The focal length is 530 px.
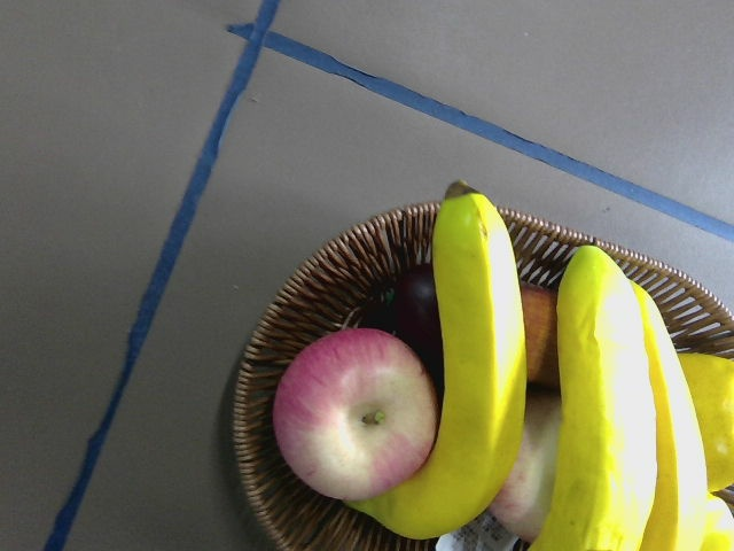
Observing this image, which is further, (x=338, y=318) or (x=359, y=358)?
(x=338, y=318)

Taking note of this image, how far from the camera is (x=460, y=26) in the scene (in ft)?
1.072

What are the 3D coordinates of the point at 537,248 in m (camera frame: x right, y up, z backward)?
(0.096, 0.014, -0.300)

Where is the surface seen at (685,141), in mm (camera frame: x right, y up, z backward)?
(207, 86, -346)

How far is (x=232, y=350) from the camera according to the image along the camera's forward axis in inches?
12.42

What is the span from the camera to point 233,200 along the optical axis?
31.4 centimetres

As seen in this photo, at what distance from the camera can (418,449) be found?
0.803 ft

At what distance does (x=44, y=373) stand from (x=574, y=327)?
29.0 centimetres

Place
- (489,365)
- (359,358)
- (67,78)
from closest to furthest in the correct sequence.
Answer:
1. (489,365)
2. (359,358)
3. (67,78)

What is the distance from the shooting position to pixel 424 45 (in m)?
0.324

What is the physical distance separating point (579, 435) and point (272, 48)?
266 millimetres

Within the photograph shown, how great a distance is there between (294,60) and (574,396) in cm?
24.1

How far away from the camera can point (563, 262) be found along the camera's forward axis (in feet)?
0.993

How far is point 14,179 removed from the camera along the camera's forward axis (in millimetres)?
300

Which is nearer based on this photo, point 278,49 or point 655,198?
point 278,49

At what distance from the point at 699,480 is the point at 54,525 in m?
0.342

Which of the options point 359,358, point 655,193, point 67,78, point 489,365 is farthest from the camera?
point 655,193

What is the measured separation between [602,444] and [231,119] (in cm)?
25.9

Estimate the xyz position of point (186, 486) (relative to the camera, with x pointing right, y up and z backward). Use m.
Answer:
(-0.108, -0.126, -0.314)

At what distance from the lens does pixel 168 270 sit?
0.311 m

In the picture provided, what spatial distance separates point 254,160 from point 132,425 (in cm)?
17.1

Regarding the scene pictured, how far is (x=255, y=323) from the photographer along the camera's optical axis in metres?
0.317

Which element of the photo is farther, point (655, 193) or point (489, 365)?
point (655, 193)
